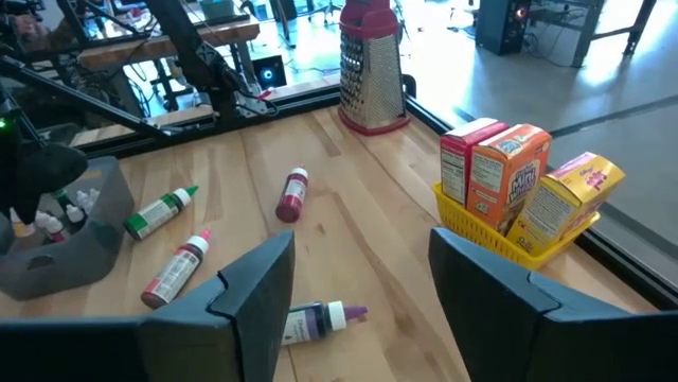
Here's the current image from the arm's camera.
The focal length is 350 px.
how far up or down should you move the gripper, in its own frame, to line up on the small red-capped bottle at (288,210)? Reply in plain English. Move the gripper 14.4 centimeters down.
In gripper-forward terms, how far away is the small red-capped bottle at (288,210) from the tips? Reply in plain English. 34.4 centimeters ahead.
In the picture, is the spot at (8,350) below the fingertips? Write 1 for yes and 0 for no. 1.
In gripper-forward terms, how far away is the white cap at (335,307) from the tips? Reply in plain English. 18.8 centimeters ahead.
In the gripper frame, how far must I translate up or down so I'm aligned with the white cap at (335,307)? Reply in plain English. You need 17.9 centimeters down.
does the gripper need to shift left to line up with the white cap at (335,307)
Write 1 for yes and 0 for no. 1
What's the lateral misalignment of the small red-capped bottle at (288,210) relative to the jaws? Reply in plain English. From here, 7.8 centimeters left.
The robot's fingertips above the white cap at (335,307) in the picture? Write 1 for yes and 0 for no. 1.
